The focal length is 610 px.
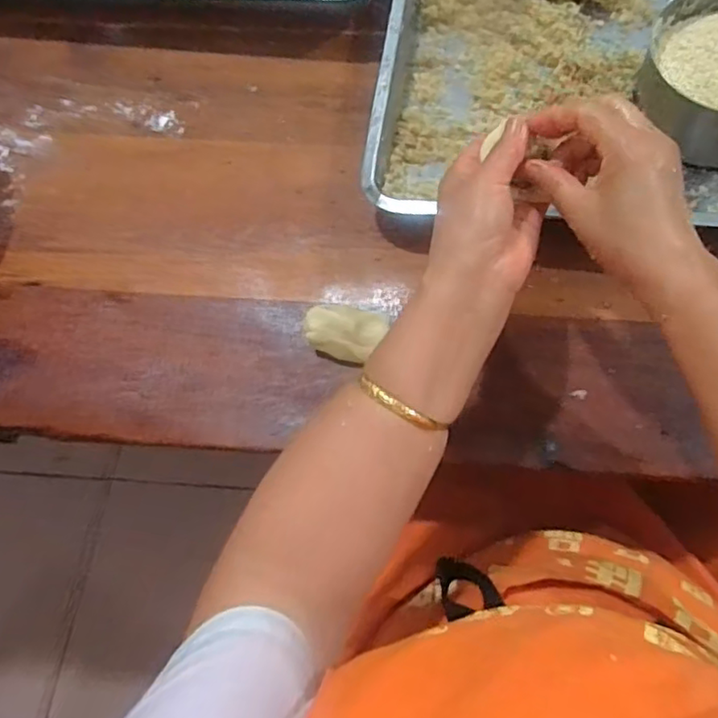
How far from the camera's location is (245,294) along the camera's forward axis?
0.533m

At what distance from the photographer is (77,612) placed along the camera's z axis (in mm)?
1194

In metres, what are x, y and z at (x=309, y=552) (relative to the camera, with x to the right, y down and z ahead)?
(-0.023, 0.099, 0.348)

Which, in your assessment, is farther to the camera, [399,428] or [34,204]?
[34,204]

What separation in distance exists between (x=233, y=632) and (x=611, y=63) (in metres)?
0.539

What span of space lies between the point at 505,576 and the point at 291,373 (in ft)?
0.701

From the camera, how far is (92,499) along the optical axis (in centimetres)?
119.9

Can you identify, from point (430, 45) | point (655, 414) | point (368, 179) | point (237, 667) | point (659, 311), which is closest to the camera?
point (237, 667)

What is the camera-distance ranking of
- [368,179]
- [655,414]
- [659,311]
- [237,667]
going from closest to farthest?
[237,667] < [659,311] < [655,414] < [368,179]

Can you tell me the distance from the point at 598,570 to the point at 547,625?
18.1 cm

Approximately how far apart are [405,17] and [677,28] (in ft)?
0.827

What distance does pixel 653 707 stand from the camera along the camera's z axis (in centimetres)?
22.8

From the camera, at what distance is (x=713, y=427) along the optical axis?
33.1 cm

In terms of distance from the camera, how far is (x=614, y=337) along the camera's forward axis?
47.1 cm

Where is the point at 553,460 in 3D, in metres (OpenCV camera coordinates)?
(0.147, 0.074, 0.455)

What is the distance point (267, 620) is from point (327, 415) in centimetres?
10.5

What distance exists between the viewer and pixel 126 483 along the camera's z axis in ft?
3.934

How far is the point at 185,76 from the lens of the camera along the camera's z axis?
0.602 metres

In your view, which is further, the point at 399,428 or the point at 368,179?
the point at 368,179

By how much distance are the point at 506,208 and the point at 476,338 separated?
8.0 centimetres

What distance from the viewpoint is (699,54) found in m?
0.460

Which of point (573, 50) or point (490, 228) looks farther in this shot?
point (573, 50)

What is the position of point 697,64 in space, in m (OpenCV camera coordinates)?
(0.292, -0.254, 0.461)
